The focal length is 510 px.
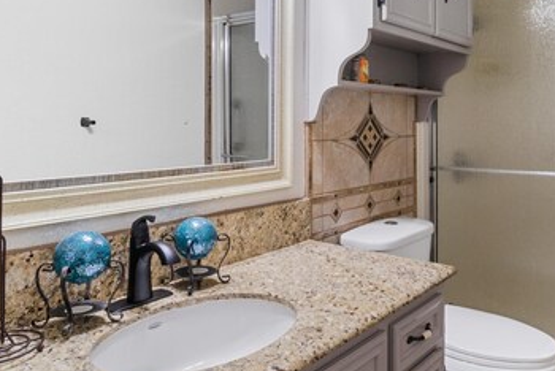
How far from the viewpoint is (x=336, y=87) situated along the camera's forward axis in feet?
5.47

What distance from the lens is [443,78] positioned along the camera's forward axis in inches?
88.1

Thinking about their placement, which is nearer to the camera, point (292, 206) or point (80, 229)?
point (80, 229)

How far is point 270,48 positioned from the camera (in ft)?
5.24

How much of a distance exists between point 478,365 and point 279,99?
106cm

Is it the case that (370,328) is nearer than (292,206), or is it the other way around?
(370,328)

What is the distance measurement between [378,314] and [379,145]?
115 cm

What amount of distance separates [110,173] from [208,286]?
1.15ft

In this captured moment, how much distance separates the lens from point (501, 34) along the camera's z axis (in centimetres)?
212

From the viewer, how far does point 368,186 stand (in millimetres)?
2000

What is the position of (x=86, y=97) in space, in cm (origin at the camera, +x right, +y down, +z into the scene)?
(-42, -20, 123)

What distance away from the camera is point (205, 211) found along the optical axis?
4.73ft

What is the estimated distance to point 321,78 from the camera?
1661 mm

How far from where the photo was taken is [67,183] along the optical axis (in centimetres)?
119

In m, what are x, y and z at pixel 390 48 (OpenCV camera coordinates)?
(0.48, -0.57, 2.08)

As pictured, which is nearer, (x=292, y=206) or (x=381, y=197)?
(x=292, y=206)

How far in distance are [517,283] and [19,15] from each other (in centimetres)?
204

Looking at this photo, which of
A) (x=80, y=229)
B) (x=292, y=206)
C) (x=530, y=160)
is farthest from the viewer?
(x=530, y=160)

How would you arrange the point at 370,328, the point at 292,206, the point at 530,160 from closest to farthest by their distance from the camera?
the point at 370,328, the point at 292,206, the point at 530,160

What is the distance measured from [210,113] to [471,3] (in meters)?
1.31

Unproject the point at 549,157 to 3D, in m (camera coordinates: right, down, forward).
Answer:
(1.16, -0.12, 2.01)

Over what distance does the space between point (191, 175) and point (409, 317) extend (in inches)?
27.1

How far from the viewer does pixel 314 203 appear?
176 cm
